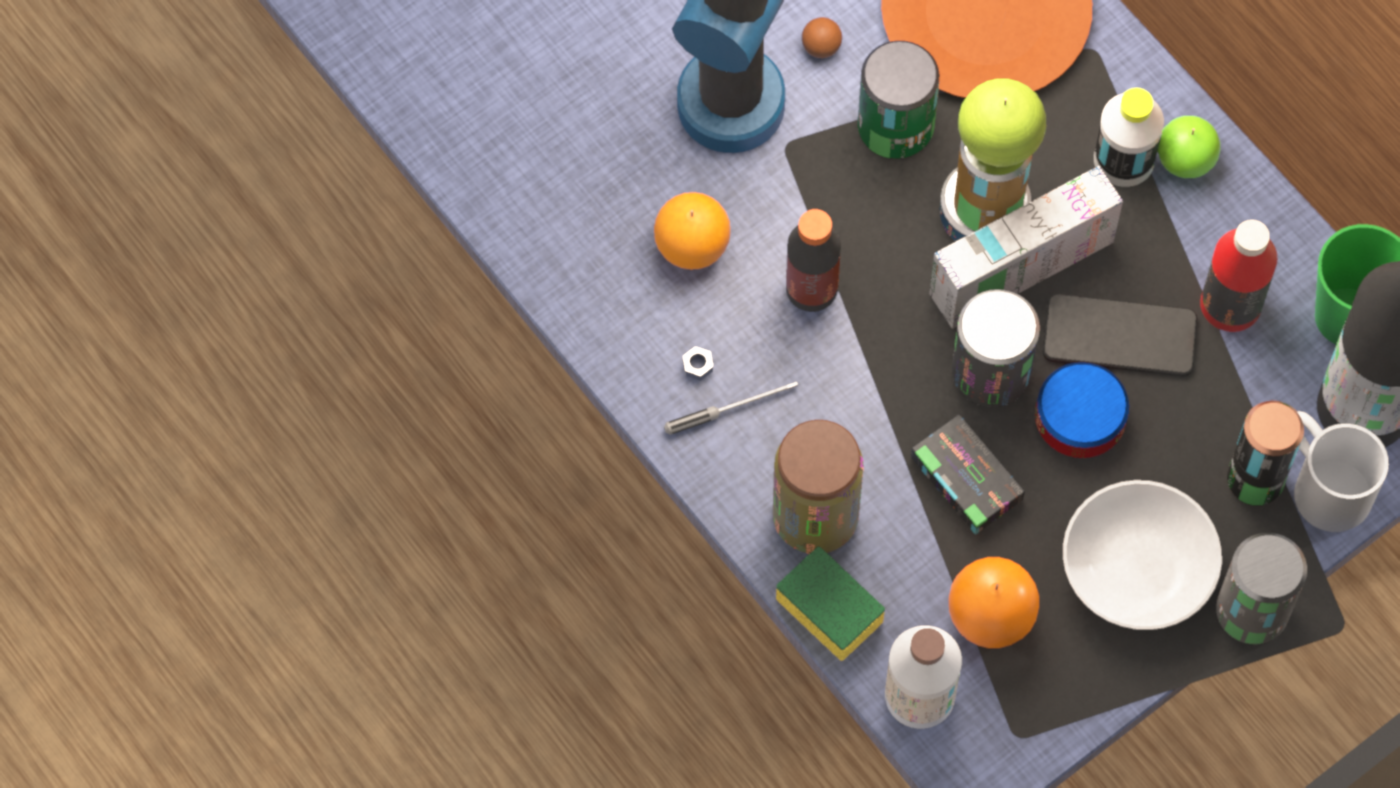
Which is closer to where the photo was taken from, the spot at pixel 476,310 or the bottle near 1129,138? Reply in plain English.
Should be the bottle near 1129,138.

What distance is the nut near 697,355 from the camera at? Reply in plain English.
Somewhere near 3.46 m.

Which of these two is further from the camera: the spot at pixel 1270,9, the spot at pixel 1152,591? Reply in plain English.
It would be the spot at pixel 1270,9.

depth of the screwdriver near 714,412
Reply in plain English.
Estimated at 3.43 m.

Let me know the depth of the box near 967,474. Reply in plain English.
Somewhere near 3.39 m.

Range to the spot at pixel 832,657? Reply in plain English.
Close to 3.35 m.

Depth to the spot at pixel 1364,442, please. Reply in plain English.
Maybe 3.35 m.

